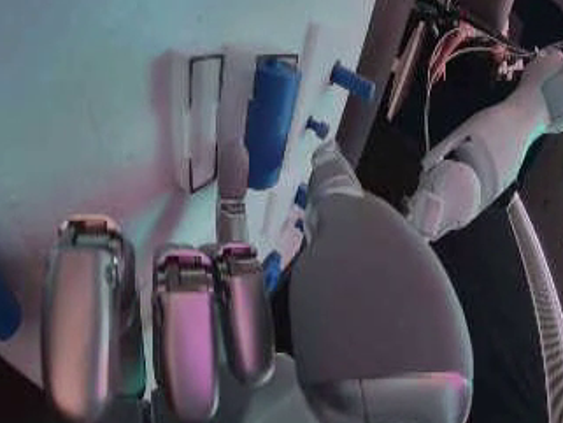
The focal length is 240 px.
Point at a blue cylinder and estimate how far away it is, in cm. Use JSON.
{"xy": [269, 107], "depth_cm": 11.6}
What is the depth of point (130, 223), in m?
0.106
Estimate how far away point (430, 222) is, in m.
0.290
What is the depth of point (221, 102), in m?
0.105
